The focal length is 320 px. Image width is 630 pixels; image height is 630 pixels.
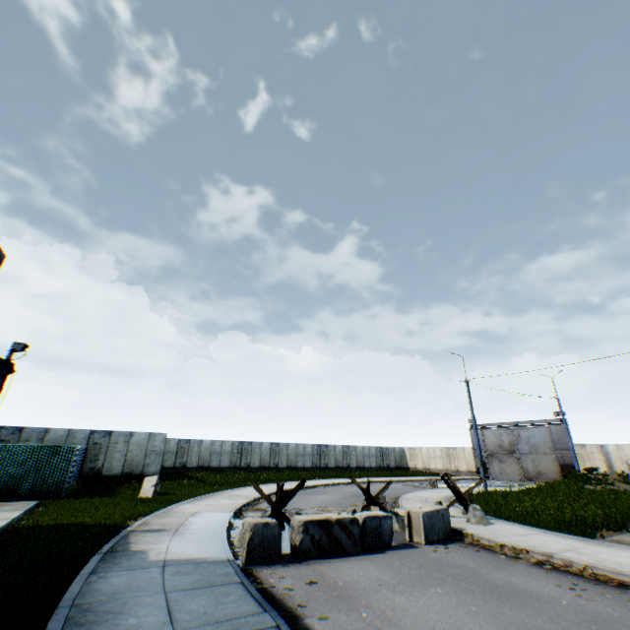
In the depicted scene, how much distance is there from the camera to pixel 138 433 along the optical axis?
23047 mm

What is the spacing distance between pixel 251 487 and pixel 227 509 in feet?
29.7

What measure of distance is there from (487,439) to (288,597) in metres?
41.2

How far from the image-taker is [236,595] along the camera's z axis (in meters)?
5.38

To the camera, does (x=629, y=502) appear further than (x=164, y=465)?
No

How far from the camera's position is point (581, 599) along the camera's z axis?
5973 mm

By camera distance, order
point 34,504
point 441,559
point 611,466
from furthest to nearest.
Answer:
1. point 611,466
2. point 34,504
3. point 441,559

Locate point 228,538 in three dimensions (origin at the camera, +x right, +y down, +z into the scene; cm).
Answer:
(-261, 678, 953)

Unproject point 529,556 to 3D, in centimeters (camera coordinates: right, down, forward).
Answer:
(572, 646, 842)

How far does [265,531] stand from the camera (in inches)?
308

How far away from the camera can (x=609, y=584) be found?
6762 millimetres

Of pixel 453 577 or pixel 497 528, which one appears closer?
pixel 453 577

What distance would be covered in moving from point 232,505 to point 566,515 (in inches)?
541

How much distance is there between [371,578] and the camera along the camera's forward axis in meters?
6.80

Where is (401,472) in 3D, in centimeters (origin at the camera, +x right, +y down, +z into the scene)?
(1129, 2071, 4128)

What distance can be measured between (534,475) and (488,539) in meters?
32.4

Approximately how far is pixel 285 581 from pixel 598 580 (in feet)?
22.6

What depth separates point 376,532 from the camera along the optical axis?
29.6 feet

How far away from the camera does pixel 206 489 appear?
64.5 ft

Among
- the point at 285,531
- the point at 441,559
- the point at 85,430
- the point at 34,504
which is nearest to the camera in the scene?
the point at 441,559

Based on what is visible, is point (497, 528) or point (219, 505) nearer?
point (497, 528)

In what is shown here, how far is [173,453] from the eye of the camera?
34.3 m

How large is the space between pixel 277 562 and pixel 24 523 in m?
8.70
